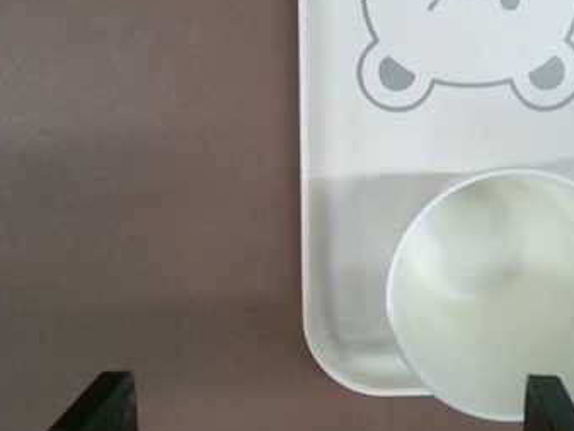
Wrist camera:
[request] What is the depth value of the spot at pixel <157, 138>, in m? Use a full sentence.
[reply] In camera coordinates, the spot at pixel <157, 138> has a depth of 0.283 meters.
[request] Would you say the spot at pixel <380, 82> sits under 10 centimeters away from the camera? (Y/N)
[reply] N.
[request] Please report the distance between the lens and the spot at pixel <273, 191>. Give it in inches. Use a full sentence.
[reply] Seen from the camera, the spot at pixel <273, 191> lies at a depth of 11.1 inches.
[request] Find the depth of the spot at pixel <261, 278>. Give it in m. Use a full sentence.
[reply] The depth of the spot at pixel <261, 278> is 0.287 meters.
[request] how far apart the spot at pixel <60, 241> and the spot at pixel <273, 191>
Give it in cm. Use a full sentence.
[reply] The distance of the spot at pixel <60, 241> from the spot at pixel <273, 191> is about 9.3 centimeters.
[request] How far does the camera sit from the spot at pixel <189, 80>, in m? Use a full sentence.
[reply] The camera is separated from the spot at pixel <189, 80> by 0.278 meters.
